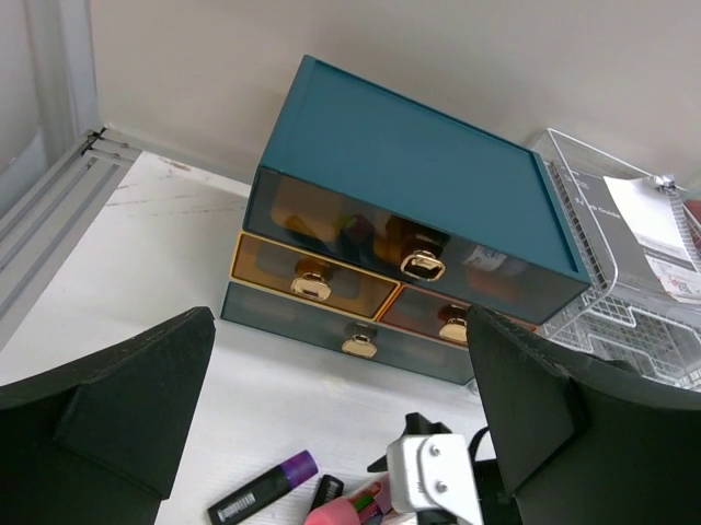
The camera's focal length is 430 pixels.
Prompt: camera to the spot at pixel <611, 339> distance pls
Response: 49.5 centimetres

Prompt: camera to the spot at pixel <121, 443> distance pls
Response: 9.2 centimetres

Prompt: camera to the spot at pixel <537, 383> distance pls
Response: 9.3 centimetres

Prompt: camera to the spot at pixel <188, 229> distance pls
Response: 57.0 centimetres

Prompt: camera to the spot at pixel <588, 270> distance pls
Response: 44.6 centimetres

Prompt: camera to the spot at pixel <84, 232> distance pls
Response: 51.3 centimetres

